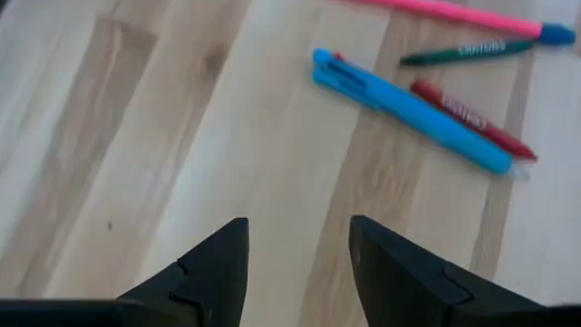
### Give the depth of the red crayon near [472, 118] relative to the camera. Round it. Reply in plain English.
The depth is 23 cm.

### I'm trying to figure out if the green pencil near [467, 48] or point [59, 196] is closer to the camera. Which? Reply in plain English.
Looks like point [59, 196].

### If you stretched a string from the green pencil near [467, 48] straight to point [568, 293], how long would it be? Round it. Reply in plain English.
roughly 16 cm

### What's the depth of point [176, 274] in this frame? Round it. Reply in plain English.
7 cm.

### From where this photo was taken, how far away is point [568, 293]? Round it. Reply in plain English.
That's 22 cm.

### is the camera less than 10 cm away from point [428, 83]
No.

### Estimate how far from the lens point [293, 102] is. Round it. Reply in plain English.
I'd say 22 cm.

